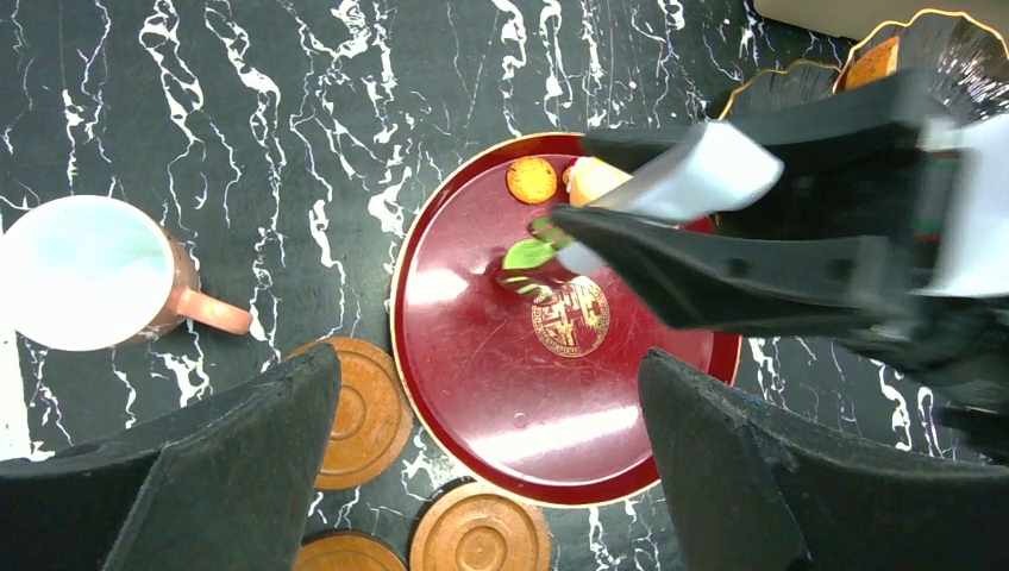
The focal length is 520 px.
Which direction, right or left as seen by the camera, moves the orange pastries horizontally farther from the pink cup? right
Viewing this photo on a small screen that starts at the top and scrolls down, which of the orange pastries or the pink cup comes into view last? the pink cup
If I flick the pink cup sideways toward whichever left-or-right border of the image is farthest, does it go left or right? right
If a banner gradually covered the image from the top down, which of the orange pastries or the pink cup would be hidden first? the orange pastries
